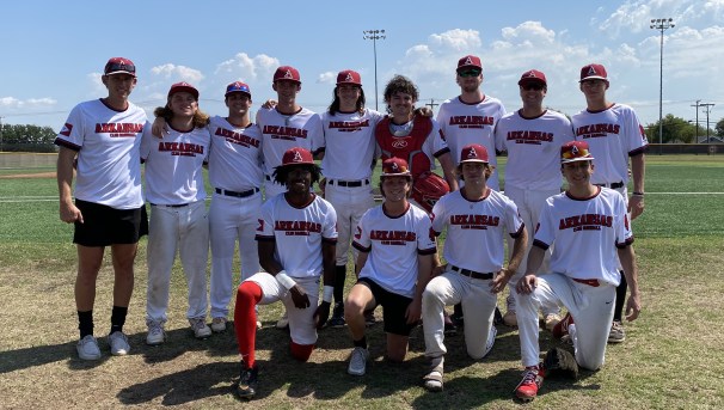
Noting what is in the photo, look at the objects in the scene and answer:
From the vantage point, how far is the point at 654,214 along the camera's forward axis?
1209cm

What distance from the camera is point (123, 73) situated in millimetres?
4625

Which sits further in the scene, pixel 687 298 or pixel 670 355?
pixel 687 298

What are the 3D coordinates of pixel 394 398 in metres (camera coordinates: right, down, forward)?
(0.22, 1.31, 3.82)

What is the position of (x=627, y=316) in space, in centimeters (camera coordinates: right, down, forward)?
(196, 82, 414)

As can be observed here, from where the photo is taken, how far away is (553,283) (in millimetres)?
4125

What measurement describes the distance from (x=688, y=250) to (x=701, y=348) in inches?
162

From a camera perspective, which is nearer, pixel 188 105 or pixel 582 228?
pixel 582 228

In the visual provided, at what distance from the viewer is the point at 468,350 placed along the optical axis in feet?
14.9

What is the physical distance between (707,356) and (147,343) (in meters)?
4.59

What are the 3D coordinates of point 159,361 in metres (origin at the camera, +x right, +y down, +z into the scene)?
(-1.64, 1.27, 4.57)

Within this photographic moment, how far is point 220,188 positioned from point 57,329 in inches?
81.4

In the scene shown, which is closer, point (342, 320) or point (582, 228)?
point (582, 228)

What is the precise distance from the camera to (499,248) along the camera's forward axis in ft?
14.8

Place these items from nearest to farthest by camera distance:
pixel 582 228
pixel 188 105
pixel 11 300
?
pixel 582 228, pixel 188 105, pixel 11 300

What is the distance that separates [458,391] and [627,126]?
2877 mm

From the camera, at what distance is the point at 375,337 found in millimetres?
5141

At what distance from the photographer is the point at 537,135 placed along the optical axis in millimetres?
5102

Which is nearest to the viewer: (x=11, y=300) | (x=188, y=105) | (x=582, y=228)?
(x=582, y=228)

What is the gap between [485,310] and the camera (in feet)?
14.5

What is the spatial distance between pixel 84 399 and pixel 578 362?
11.7 feet

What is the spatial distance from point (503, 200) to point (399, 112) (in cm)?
132

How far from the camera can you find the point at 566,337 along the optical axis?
16.2 feet
